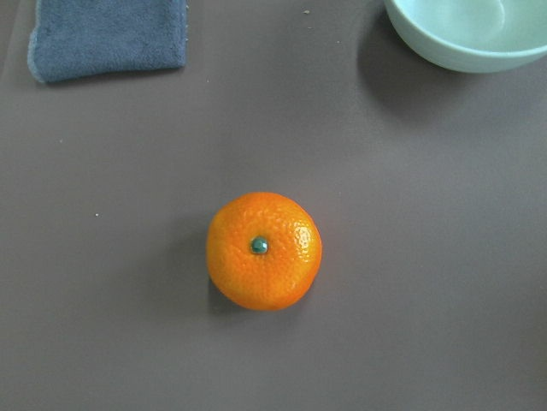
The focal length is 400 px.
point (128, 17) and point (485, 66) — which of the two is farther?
point (128, 17)

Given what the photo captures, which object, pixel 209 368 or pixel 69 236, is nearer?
pixel 209 368

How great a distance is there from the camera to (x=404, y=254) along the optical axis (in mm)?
264

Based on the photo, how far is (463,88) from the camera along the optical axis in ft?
0.92

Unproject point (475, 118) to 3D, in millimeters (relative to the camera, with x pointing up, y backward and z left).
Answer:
(60, -275, -140)

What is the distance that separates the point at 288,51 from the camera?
30.2 cm

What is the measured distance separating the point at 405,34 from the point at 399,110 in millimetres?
52

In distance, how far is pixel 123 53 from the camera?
0.30 m

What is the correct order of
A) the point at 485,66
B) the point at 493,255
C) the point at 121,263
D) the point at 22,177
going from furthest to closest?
1. the point at 22,177
2. the point at 121,263
3. the point at 493,255
4. the point at 485,66

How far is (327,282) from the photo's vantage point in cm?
26.6

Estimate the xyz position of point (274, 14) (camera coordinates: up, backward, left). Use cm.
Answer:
(14.9, -30.9, 0.0)

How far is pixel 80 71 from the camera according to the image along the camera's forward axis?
1.014 feet

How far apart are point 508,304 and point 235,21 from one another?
0.28 meters

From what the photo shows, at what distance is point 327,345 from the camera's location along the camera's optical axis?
25.9 centimetres

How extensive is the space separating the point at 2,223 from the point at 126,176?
10.4 cm

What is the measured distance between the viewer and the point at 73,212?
0.977 ft

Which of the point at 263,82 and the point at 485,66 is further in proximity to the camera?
the point at 263,82

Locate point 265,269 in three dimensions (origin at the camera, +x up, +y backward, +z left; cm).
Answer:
(-3.6, -21.8, 0.5)

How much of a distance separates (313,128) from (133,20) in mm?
167

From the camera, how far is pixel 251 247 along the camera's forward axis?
22.0 centimetres

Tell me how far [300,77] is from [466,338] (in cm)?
21.2

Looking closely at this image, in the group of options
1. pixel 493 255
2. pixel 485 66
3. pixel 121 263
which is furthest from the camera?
pixel 121 263

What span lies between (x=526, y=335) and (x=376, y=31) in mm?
232
